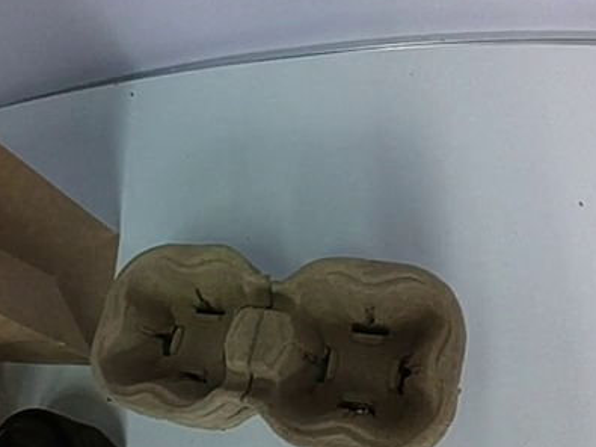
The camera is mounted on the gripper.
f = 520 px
Input: From the camera, how far is the spot at pixel x=270, y=410? Report lengths in cm.
Output: I'd estimate 25.0 cm.
Input: From the camera, how far is the spot at pixel x=387, y=29? Report lengths in cm.
Output: I'd estimate 48.0 cm.
Input: From the camera, how far is the spot at pixel x=323, y=378? Report lengths in cm.
Output: I'd estimate 29.4 cm.
Input: From the camera, how far is the spot at pixel x=465, y=268? Report lengths in cm.
Output: I'd estimate 36.1 cm.
